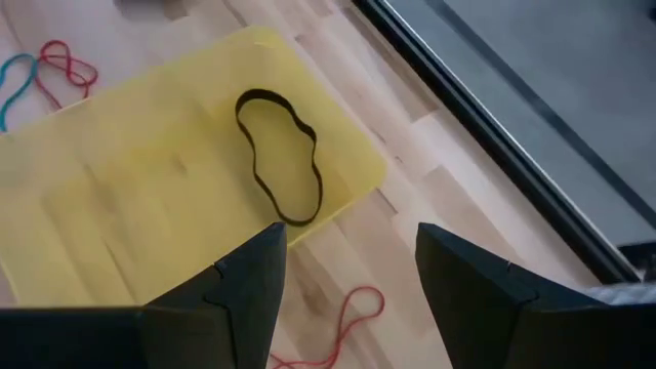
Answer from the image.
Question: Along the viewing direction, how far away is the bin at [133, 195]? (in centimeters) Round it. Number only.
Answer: 30

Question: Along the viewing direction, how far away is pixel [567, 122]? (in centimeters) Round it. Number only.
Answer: 148

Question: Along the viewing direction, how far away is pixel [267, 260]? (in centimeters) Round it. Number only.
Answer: 8

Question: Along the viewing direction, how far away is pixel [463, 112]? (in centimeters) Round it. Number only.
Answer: 36

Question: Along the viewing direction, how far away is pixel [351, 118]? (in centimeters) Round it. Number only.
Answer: 36

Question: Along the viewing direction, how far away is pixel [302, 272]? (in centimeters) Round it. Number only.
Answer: 29

